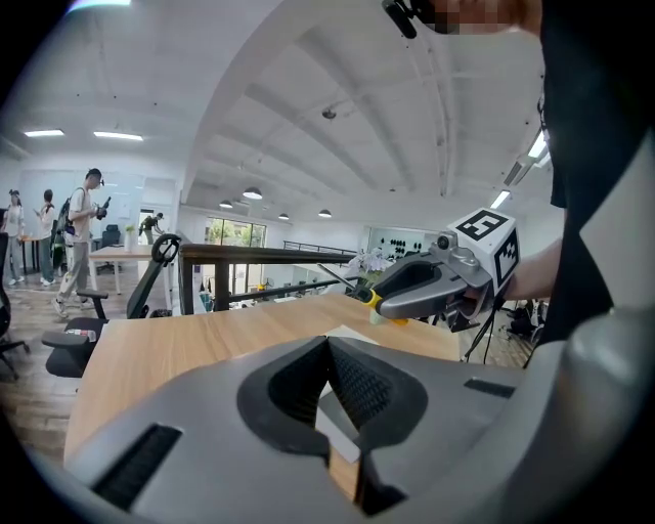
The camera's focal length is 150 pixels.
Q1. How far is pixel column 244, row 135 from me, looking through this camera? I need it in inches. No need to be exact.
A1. about 109 in

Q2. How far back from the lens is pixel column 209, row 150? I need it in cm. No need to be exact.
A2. about 298 cm

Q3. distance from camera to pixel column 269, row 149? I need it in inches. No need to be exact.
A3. about 134 in

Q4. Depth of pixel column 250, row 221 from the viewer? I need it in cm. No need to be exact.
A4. about 609 cm

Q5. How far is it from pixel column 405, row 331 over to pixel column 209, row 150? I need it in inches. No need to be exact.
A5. about 209 in

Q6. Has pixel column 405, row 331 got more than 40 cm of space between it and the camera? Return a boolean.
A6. true

